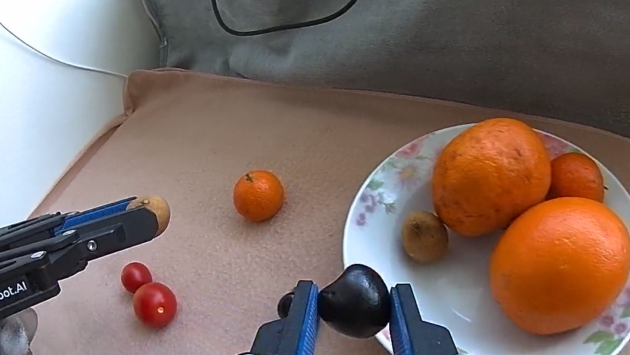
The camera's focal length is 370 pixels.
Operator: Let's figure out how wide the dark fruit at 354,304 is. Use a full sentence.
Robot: The dark fruit at 354,304 measures 0.023 meters across.
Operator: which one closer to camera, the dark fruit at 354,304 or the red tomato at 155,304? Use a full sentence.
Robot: From the camera's viewpoint, the closer of the dark fruit at 354,304 and the red tomato at 155,304 is the dark fruit.
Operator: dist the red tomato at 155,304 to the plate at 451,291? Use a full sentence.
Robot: The red tomato at 155,304 and the plate at 451,291 are 0.185 meters apart.
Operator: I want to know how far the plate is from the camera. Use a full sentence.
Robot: The plate is at a depth of 0.198 meters.
